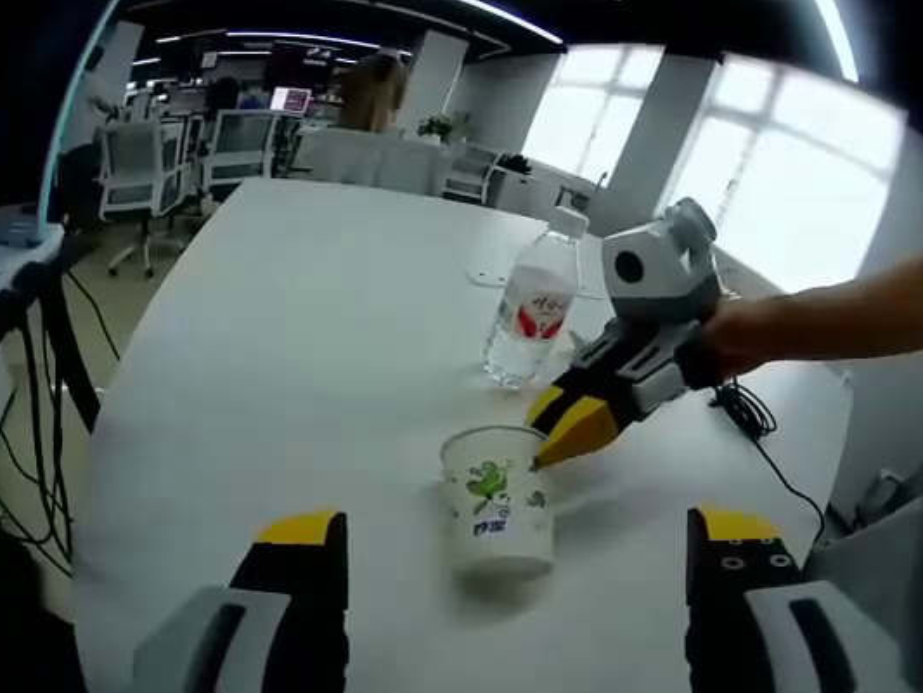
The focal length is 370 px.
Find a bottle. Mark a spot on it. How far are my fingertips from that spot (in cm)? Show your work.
Where the fingertips would meet: pixel (510, 495), depth ≈ 12.4 cm
Bottle: pixel (544, 284), depth ≈ 29.9 cm
Ahead = object depth - fingertip depth = 29.9 - 12.4 = 17.5 cm
Right of the fingertips ≈ 2.5 cm
Down from the fingertips ≈ -10.8 cm
Total distance = sqrt(ahead^2 + right^2 + down^2) = sqrt(17.5^2 + 2.5^2 + (-10.8)^2) = 20.7 cm
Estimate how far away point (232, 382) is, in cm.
22.7
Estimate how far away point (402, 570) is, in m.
0.174
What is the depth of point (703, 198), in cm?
248.9
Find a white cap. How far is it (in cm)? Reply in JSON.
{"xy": [567, 220], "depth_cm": 28.2}
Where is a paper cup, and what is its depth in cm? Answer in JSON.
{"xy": [501, 524], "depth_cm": 17.2}
